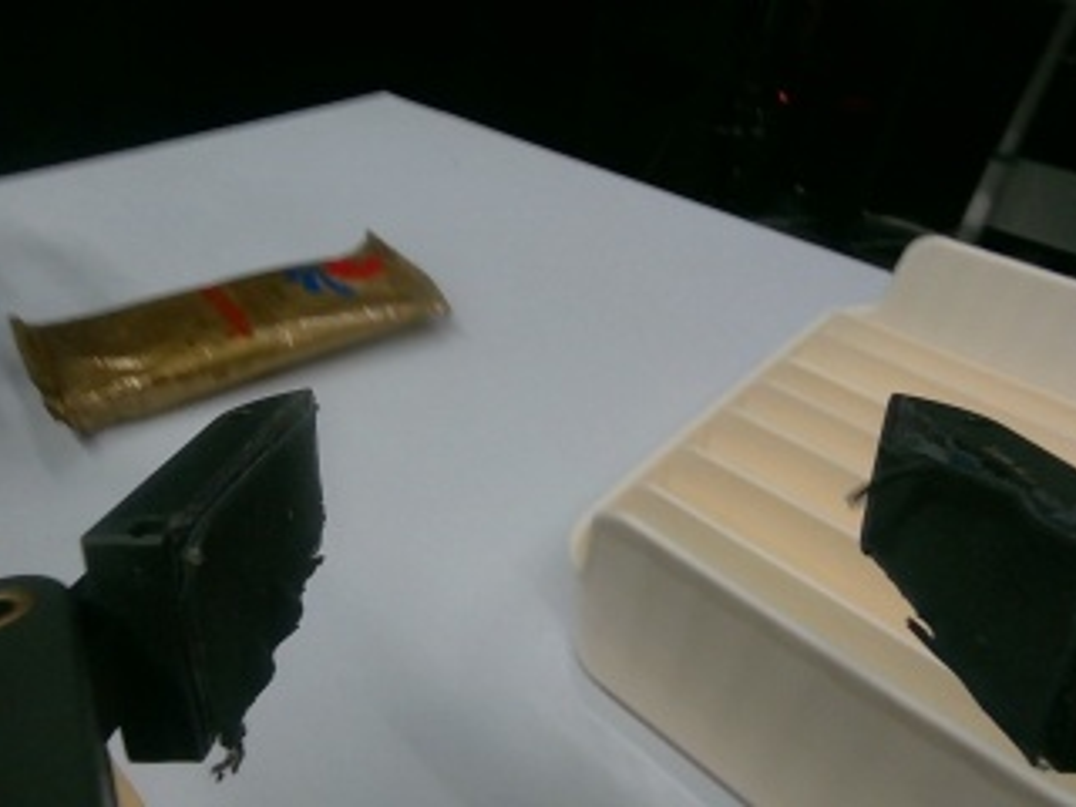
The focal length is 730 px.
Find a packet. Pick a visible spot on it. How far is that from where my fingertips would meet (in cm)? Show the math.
Where the fingertips would meet: at (577, 445), depth ≈ 11.2 cm
Packet: at (132, 361), depth ≈ 32.9 cm
Ahead = object depth - fingertip depth = 32.9 - 11.2 = 21.7 cm
Right of the fingertips ≈ -18.4 cm
Down from the fingertips ≈ -2.5 cm
Distance = √(ahead² + right² + down²) = √(21.7² + (-18.4)² + (-2.5)²) = 28.6 cm
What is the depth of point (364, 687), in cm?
23.4
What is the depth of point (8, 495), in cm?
28.9
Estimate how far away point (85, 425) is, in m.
0.31
